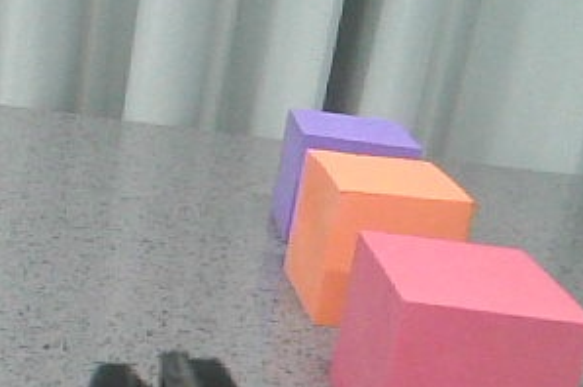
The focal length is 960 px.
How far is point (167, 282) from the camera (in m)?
0.428
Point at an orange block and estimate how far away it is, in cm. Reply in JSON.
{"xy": [351, 196], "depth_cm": 39.1}
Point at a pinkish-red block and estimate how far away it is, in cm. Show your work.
Pixel: (462, 346)
Endpoints: (337, 346), (580, 377)
Size in the image = √((580 - 337)² + (377 - 346)²) = 245 px
True size ≈ 8.1 cm
Depth = focal length · true size / size in the image = 960 · 8.1 / 245 = 31.7 cm
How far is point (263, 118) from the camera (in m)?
0.726
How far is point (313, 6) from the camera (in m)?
0.692
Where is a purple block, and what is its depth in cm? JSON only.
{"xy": [312, 128], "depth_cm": 49.6}
